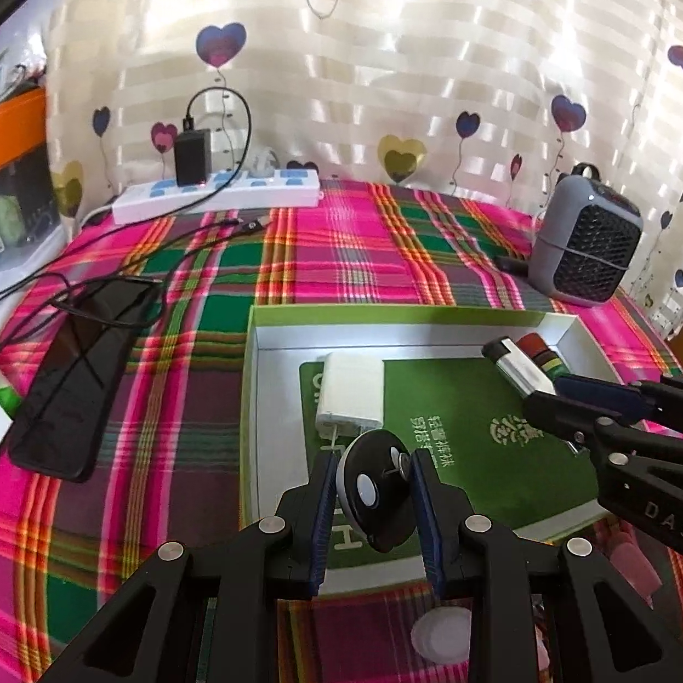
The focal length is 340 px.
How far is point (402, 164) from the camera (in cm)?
41.8
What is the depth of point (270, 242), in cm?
28.1
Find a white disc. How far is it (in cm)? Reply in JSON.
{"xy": [442, 635], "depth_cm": 10.2}
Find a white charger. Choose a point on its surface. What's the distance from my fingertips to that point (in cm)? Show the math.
Where the fingertips would meet: pixel (369, 460), depth ≈ 13.1 cm
White charger: pixel (352, 398), depth ≈ 16.4 cm
Ahead = object depth - fingertip depth = 16.4 - 13.1 = 3.3 cm
Right of the fingertips ≈ -0.8 cm
Down from the fingertips ≈ -2.2 cm
Distance = sqrt(ahead^2 + right^2 + down^2) = sqrt(3.3^2 + (-0.8)^2 + (-2.2)^2) = 4.0 cm
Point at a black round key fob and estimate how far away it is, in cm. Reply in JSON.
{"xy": [377, 491], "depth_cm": 10.4}
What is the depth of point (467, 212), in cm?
42.5
